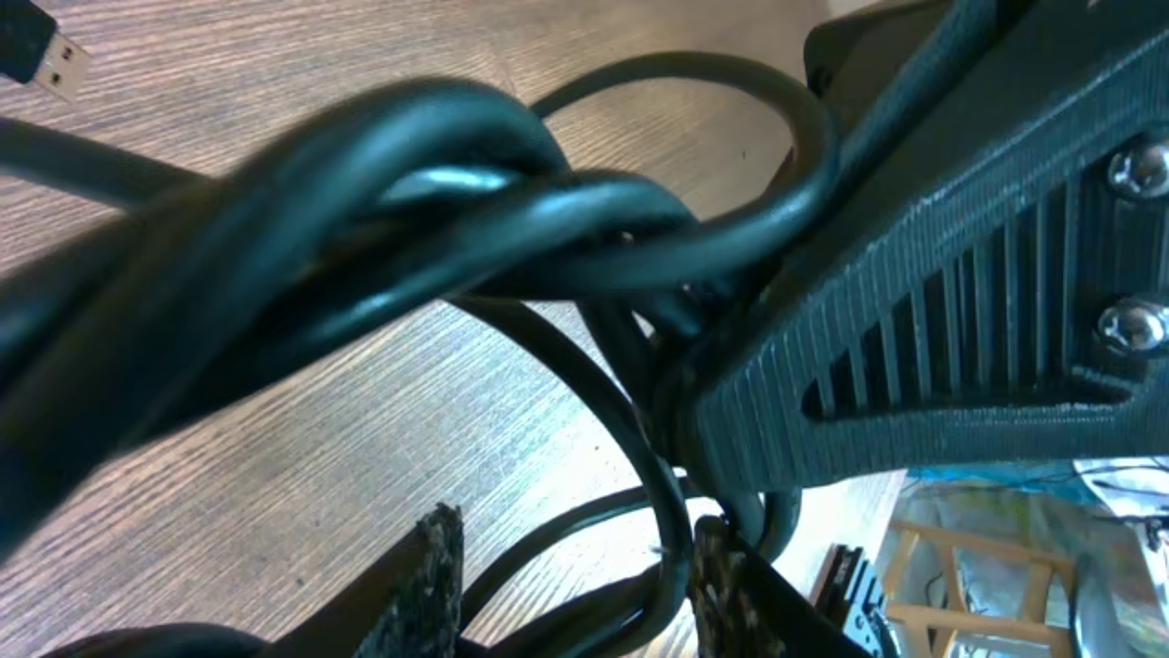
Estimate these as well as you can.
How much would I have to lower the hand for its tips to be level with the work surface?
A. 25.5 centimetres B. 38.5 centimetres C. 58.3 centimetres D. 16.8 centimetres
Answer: D
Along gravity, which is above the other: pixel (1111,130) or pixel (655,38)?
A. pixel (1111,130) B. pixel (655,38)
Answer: A
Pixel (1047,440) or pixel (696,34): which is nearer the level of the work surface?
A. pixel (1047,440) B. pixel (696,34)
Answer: B
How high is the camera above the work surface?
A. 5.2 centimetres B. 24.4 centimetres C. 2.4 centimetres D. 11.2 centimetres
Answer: B
